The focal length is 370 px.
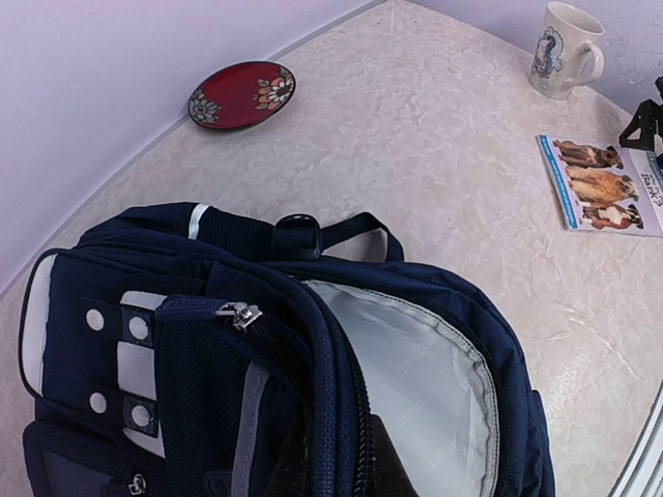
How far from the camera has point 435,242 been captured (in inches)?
14.68

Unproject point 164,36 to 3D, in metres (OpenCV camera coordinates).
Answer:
(-0.231, -0.292, 0.408)

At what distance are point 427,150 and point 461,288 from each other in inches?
9.49

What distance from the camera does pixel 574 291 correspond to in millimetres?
334

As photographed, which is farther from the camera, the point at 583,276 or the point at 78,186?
the point at 78,186

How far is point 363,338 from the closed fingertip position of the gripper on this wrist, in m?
0.165

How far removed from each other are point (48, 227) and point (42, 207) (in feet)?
0.116

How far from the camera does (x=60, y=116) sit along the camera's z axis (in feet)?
1.170

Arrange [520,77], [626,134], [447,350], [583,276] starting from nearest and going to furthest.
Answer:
1. [447,350]
2. [583,276]
3. [626,134]
4. [520,77]

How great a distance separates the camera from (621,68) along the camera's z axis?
47.0cm

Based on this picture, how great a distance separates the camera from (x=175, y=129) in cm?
48.4

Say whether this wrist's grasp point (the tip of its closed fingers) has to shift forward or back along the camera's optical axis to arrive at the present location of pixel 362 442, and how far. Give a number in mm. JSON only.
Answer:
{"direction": "back", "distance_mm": 20}

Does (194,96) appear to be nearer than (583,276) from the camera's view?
No

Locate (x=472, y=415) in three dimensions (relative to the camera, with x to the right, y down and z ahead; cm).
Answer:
(10.0, 11.8, 22.9)

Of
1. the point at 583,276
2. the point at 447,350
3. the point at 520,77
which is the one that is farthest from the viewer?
the point at 520,77

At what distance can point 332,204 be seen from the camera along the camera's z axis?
403mm

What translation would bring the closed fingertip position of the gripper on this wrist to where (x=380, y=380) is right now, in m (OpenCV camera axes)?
(0.033, 0.043, 0.155)

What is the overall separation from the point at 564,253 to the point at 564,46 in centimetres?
30.1

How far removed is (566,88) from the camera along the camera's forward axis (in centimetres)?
45.2

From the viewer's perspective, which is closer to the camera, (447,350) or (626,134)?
(447,350)

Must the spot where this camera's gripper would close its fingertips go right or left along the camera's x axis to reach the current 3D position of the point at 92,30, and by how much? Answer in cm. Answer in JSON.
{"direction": "left", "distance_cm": 29.4}

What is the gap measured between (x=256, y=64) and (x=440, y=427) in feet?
1.788

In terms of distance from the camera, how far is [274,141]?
0.455m

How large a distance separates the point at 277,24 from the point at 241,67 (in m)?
0.109

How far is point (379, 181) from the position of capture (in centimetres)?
41.4

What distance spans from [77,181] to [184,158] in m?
0.171

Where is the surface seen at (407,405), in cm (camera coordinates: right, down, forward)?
(5.3, 11.1, 24.1)
